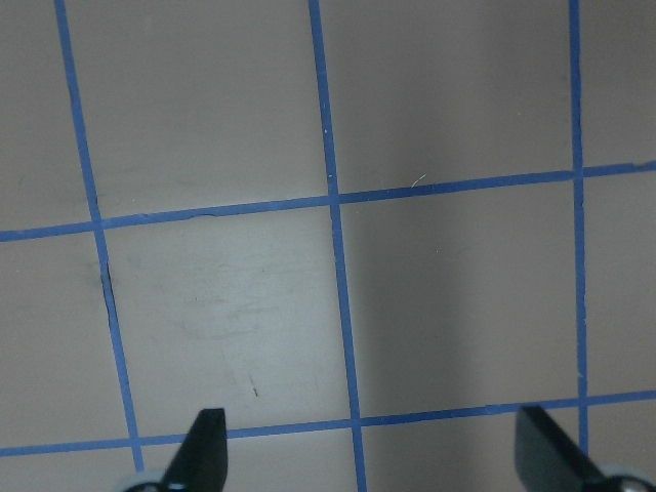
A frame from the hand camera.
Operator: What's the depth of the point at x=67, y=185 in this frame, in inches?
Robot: 18.7in
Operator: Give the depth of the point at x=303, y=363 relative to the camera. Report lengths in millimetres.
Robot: 500mm
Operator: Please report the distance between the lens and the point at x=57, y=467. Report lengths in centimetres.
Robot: 52.1cm
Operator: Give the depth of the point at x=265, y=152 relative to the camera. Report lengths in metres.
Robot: 0.468m
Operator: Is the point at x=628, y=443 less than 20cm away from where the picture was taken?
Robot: No
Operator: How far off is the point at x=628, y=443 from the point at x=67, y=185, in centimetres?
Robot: 64.7cm
